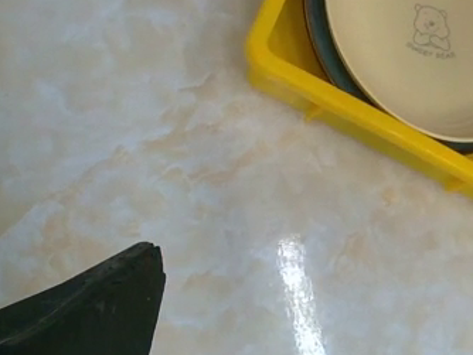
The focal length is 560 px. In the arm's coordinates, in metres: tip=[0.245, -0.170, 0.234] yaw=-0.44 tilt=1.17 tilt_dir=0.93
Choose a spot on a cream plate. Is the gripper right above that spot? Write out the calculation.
Cream plate: at (435, 12)
Going straight down, the gripper lands at: (180, 295)
Offset right in the picture ≈ 0.184 m
Offset up in the picture ≈ 0.227 m
Picture right, in the arm's axes = (cos(yaw), sin(yaw)) = (cos(-0.44), sin(-0.44)) = (0.905, -0.426)
Picture up, in the arm's axes = (-sin(yaw), cos(yaw)) = (0.426, 0.905)
Move = offset right · picture right + offset up · picture up = 0.184 · (0.905, -0.426) + 0.227 · (0.426, 0.905) = (0.263, 0.127) m
New position = tip + move = (0.245, -0.170) + (0.263, 0.127) = (0.508, -0.043) m
Distance to move = √(0.263² + 0.127²) = 0.292 m
Lined up (within 0.02 m)? 0.292 ≥ 0.02, so no
